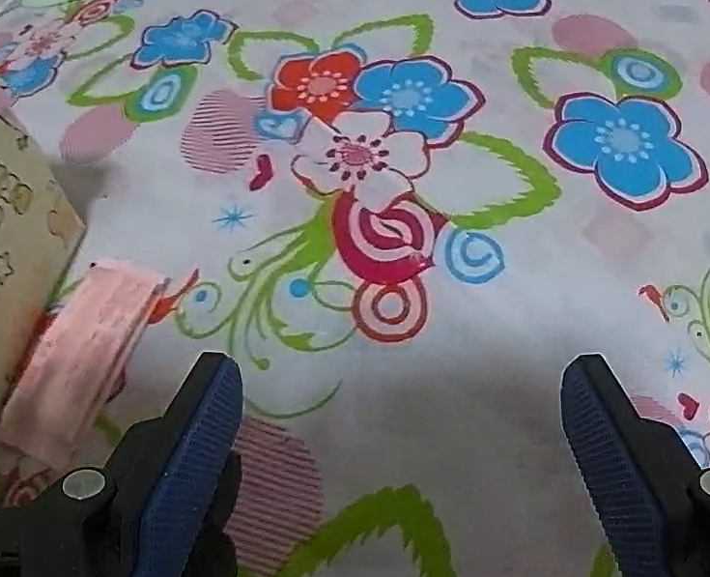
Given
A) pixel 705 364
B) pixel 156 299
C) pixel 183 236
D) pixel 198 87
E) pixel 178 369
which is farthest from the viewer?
pixel 198 87

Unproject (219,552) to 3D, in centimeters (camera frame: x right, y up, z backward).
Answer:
(-2.5, -4.9, -10.0)

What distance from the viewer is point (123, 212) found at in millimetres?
276

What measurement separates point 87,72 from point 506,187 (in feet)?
0.975

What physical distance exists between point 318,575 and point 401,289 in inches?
4.38

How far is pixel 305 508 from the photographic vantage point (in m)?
0.184

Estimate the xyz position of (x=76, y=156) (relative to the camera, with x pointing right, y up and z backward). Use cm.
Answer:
(-16.1, 7.1, -30.9)

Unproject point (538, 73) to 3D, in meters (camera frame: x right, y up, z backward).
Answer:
(0.101, 0.117, -0.301)

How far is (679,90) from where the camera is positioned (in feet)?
0.928

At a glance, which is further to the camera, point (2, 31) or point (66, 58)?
point (2, 31)

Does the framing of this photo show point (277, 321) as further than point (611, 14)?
No

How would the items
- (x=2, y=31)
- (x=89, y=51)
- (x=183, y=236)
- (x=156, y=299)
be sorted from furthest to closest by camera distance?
(x=2, y=31) > (x=89, y=51) > (x=183, y=236) > (x=156, y=299)

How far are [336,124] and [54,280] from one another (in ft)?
0.519

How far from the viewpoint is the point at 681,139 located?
260 mm

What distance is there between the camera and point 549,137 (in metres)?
0.270

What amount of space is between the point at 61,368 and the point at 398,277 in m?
0.143

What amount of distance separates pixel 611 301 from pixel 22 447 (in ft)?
0.777

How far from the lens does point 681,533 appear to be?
0.068m

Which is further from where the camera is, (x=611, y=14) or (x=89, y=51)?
(x=89, y=51)

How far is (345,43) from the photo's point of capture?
34.2 cm

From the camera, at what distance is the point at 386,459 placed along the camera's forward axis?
191 mm

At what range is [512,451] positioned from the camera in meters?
0.186

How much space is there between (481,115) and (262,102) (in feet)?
0.391
